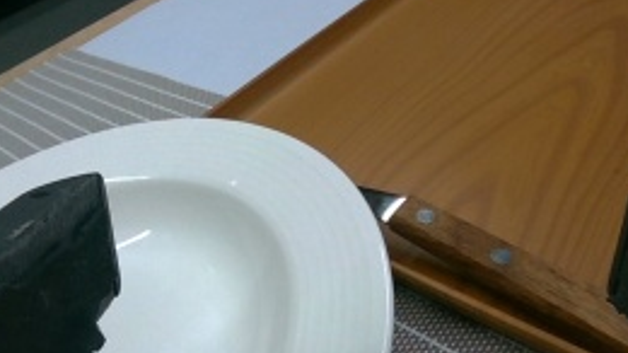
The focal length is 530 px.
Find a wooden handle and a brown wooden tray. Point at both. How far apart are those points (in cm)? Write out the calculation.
Wooden handle: pixel (580, 317), depth ≈ 13.8 cm
Brown wooden tray: pixel (573, 61), depth ≈ 24.8 cm
Offset across the image ≈ 11.2 cm
Depth offset = 24.8 - 13.8 = 11.0 cm
Straight-line distance = sqrt(offset across the image^2 + depth offset^2) = sqrt(11.2^2 + 11.0^2) = 15.7 cm
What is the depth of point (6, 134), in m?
0.33
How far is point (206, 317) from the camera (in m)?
0.18
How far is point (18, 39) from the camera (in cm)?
164.3
